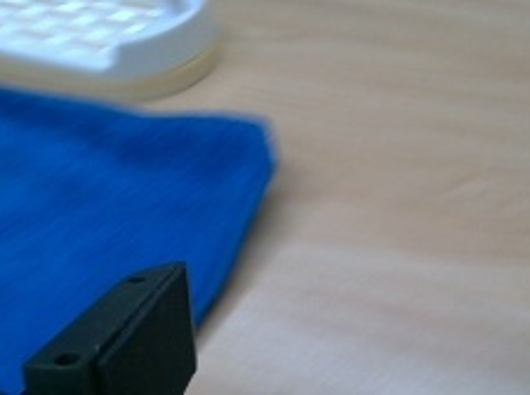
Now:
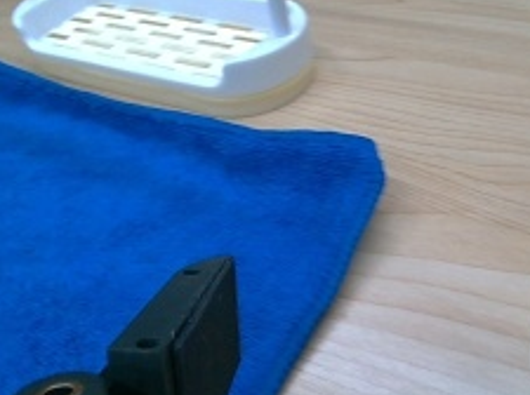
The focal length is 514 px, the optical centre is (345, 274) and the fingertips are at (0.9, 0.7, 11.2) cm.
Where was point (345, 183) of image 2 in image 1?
[232, 170]
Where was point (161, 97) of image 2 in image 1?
[52, 80]
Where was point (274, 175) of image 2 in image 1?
[160, 162]
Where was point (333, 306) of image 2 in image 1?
[223, 296]
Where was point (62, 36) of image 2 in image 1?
out of view
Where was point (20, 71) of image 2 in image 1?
out of view
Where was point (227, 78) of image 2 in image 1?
[120, 59]
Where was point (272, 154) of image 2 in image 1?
[158, 139]
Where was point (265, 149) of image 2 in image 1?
[150, 134]
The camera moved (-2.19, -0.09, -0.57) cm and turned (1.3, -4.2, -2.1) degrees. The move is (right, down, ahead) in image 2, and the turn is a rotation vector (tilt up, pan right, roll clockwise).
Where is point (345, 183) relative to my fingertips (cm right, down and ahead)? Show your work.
In image 1: (232, 170)
Lens distortion: small
With the camera's turn undone = (232, 170) rotated by (-1.3, 4.2, 2.1) degrees = (275, 180)
Disparity in x = 275 - 345 = -70 px
Pixels from centre = 275 - 345 = -70 px
Depth = (focal length * move right - pixels from centre * move ahead) / disparity = (514 * (-2.19) - (-70) * (-0.57)) / (-70) = (-1125.66 - 39.9) / (-70) = -1165.56 / (-70) = 16.7 cm
Right of the camera = (x - centre x) * depth / focal length = (345 - 345) * 16.7 / 514 = 0.0 cm
Down from the camera = (y - centre y) * depth / focal length = (183 - 274) * 16.7 / 514 = -3.0 cm
Offset = (right, down, depth) - fingertips = (0.0, -3.0, 16.7) - (0.9, 0.7, 11.2) = (-0.9, -3.7, 5.5) cm
Between the fingers? no
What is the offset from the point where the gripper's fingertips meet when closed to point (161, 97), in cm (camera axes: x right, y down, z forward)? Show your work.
In image 1: (52, 80)
Lens distortion: small
With the camera's turn undone = (52, 80) rotated by (-1.3, 4.2, 2.1) degrees = (109, 91)
Disparity in x = 109 - 161 = -52 px
Pixels from centre = 109 - 345 = -236 px
Depth = (focal length * move right - pixels from centre * move ahead) / disparity = (514 * (-2.19) - (-236) * (-0.57)) / (-52) = (-1125.66 - 134.52) / (-52) = -1260.18 / (-52) = 24.2 cm
Right of the camera = (x - centre x) * depth / focal length = (161 - 345) * 24.2 / 514 = -8.7 cm
Down from the camera = (y - centre y) * depth / focal length = (97 - 274) * 24.2 / 514 = -8.3 cm
Offset = (right, down, depth) - fingertips = (-8.7, -8.3, 24.2) - (0.9, 0.7, 11.2) = (-9.6, -9.0, 13.0) cm
Between the fingers? no
